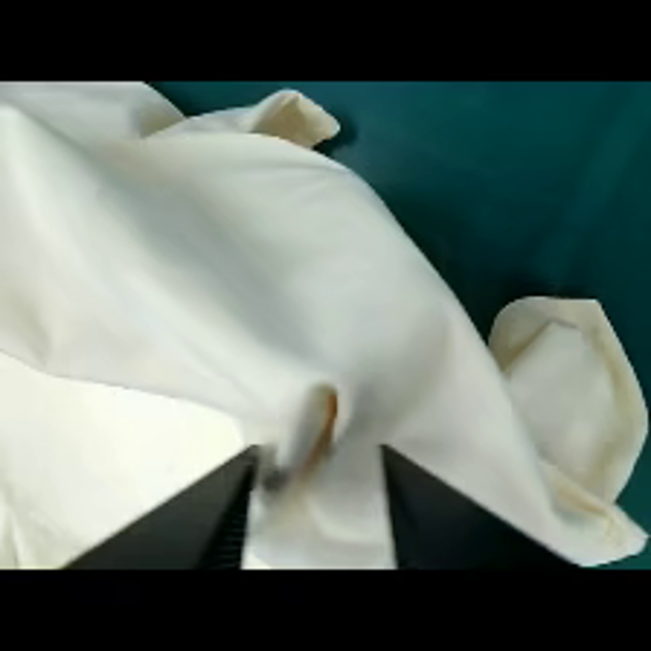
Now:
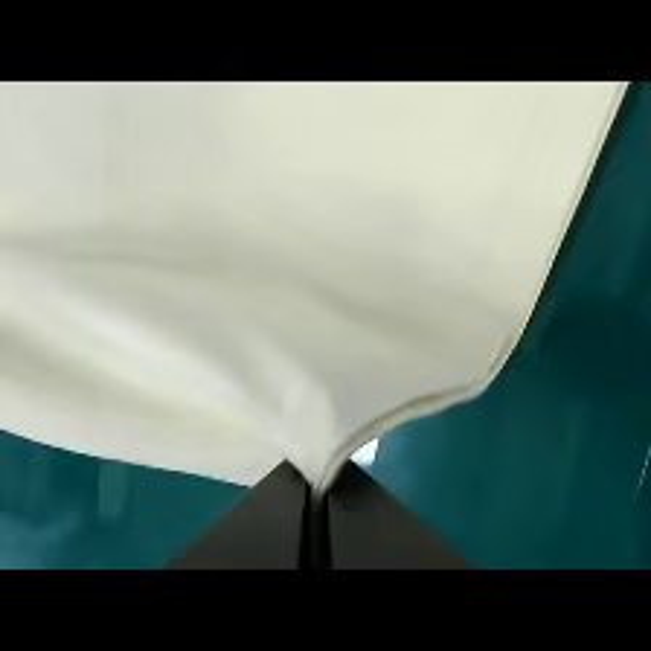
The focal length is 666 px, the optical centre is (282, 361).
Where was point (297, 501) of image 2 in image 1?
on the gripper
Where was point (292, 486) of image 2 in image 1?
on the gripper
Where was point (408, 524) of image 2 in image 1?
on the gripper
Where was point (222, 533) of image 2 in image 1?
on the gripper
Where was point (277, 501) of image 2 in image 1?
on the gripper
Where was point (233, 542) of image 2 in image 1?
on the gripper
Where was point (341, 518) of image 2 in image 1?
on the gripper
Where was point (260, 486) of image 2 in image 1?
on the gripper
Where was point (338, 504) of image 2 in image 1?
on the gripper
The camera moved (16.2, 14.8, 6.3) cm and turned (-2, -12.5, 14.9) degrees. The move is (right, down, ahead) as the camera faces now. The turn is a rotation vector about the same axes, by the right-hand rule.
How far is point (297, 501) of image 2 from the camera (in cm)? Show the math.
Match in image 1: it moves with the camera, so can't triangulate
Depth by eye ≈ 13.1 cm
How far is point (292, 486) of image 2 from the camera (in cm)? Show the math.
Match in image 1: it moves with the camera, so can't triangulate
Depth by eye ≈ 13.7 cm
